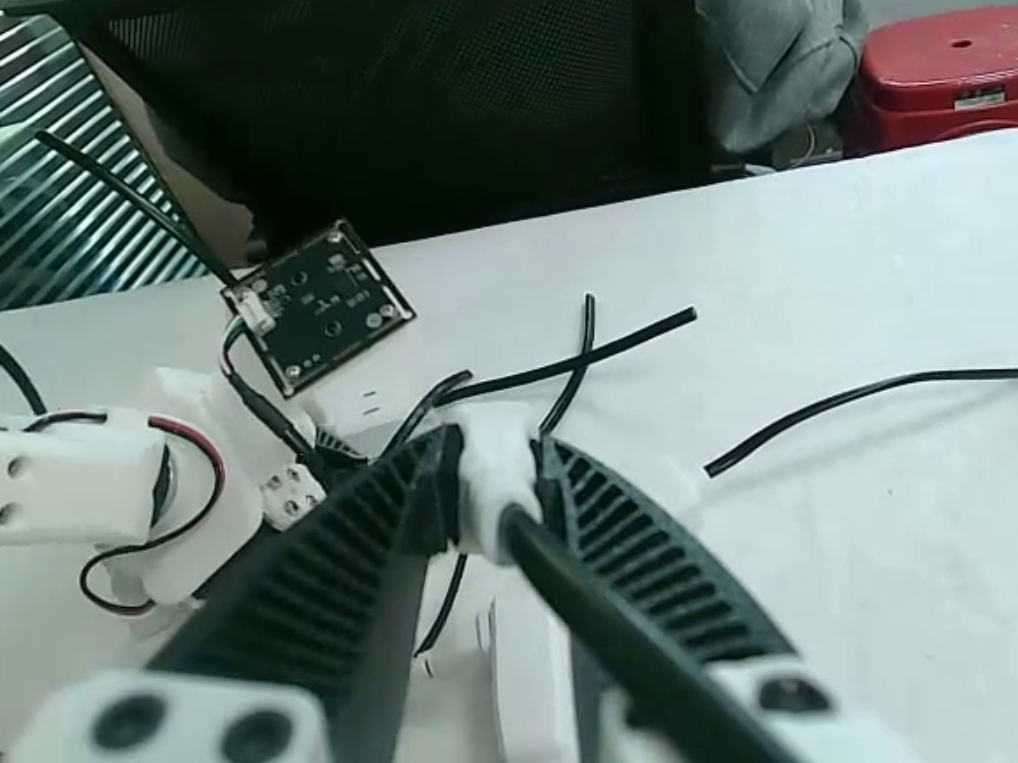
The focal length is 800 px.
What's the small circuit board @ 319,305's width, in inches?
Around 1.5 in.

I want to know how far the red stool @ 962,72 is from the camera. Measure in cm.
Around 81.9 cm.

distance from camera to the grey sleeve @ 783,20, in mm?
Around 543 mm.

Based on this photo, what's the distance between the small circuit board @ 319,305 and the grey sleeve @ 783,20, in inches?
Around 18.1 in.

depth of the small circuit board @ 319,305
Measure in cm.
Around 20.8 cm.

